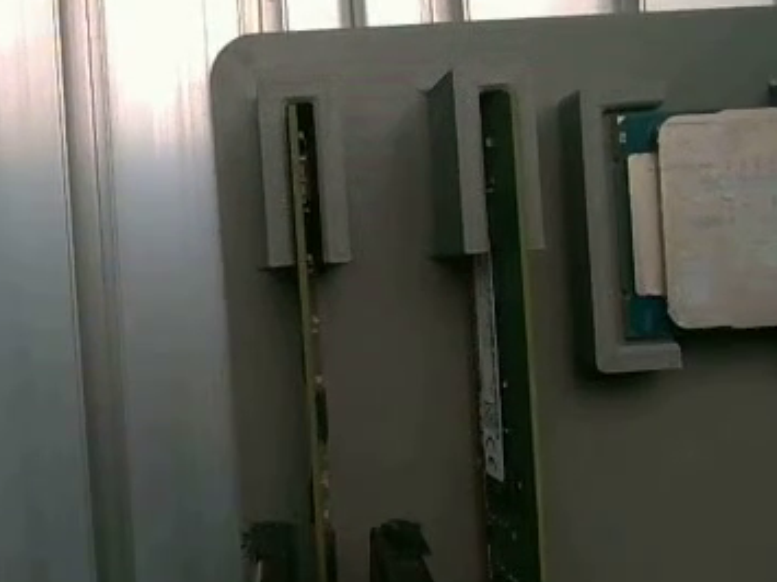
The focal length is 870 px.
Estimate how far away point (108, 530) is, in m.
0.188
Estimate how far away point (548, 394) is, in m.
0.183
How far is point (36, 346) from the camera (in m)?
0.187
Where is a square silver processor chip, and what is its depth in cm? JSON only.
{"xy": [764, 204], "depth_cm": 17.0}
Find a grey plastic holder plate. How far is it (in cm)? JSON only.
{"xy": [749, 499], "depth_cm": 18.4}
